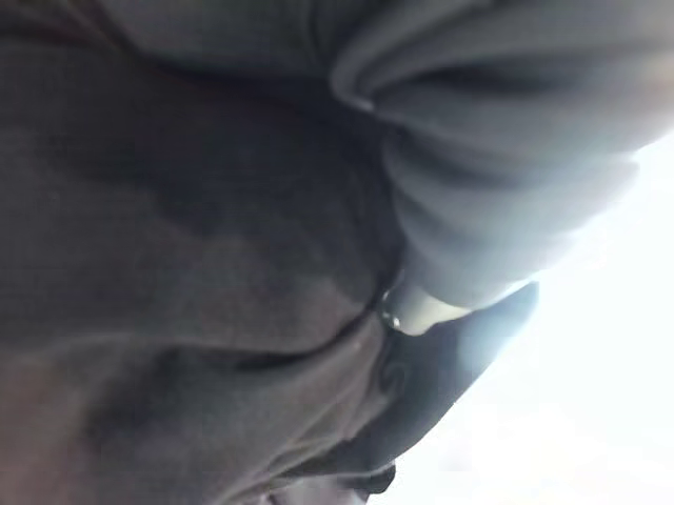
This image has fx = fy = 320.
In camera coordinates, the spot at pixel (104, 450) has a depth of 6.6cm.
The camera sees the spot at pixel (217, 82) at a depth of 7.3cm.
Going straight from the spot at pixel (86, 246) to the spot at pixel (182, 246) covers 1.6cm.
